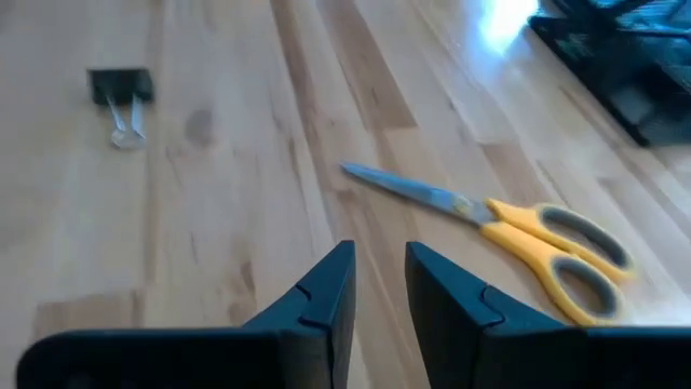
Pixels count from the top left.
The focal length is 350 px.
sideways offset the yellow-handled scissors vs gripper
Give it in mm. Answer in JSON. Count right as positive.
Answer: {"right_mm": 96}
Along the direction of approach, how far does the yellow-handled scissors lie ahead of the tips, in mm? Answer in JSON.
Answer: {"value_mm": 105}
